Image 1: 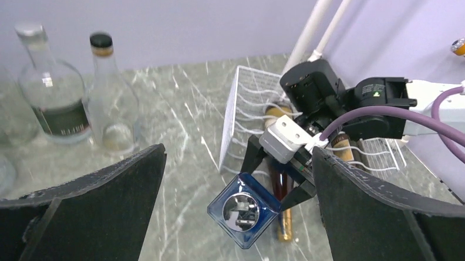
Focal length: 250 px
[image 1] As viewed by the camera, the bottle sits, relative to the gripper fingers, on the left.
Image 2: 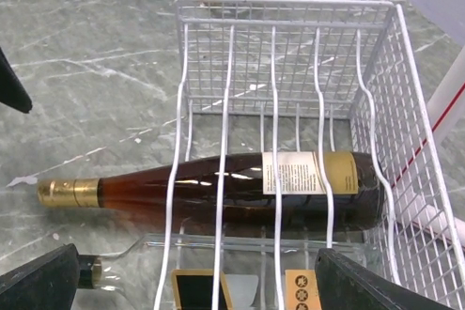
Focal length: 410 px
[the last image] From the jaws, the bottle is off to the left as seen in the photo.
